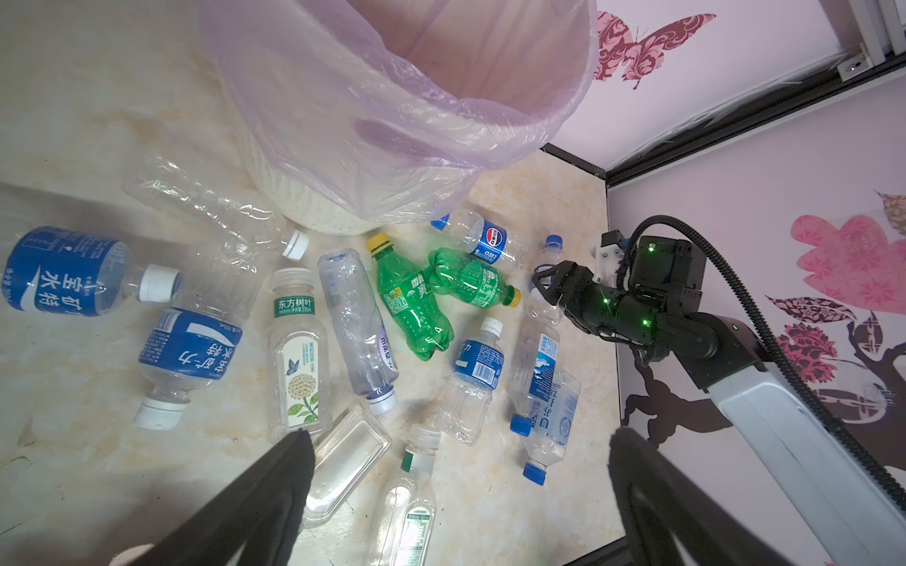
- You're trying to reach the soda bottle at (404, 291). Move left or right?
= left
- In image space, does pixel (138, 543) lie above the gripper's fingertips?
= no
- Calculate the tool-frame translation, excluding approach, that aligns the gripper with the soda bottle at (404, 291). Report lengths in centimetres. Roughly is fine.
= left 6 and down 11
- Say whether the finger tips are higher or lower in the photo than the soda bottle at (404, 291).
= lower
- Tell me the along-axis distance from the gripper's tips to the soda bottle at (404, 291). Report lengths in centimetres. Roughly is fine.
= 27
